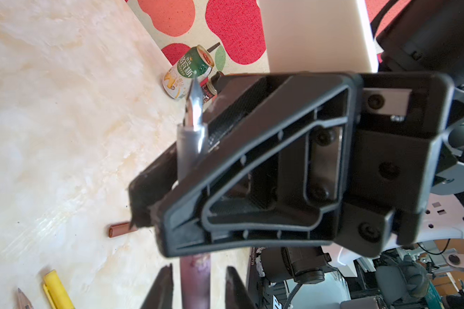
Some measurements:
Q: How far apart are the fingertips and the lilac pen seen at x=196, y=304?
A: About 0.011 meters straight-line.
